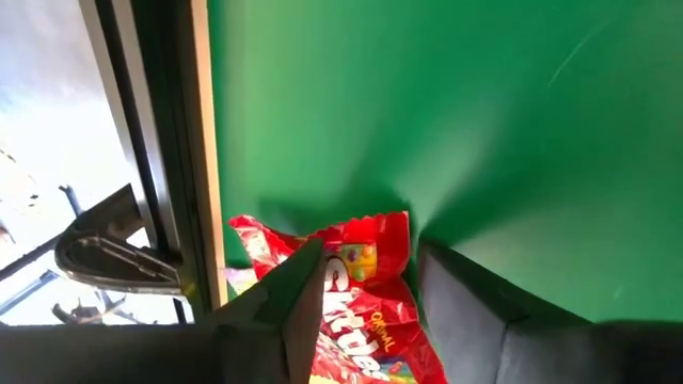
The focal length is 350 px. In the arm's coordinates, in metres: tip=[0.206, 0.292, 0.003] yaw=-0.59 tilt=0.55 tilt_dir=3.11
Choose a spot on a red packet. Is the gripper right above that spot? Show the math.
Red packet: at (367, 309)
Spot straight below the gripper: (375, 255)
Error right in the image ~ 0.004 m
Error up in the image ~ -0.009 m
Image right, in the arm's axes = (cos(yaw), sin(yaw)) = (cos(-0.59), sin(-0.59)) = (0.831, -0.556)
Image up, in the arm's axes = (-sin(yaw), cos(yaw)) = (0.556, 0.831)
Move = error right * image right + error up * image up = 0.004 * (0.831, -0.556) + (-0.009) * (0.556, 0.831) = (-0.002, -0.010) m
Goal = tip + move = (0.206, 0.292) + (-0.002, -0.010) = (0.204, 0.282) m
Distance to move = sqrt((-0.002)**2 + (-0.010)**2) = 0.010 m
Lined up (within 0.02 m)? 0.010 < 0.02, so yes
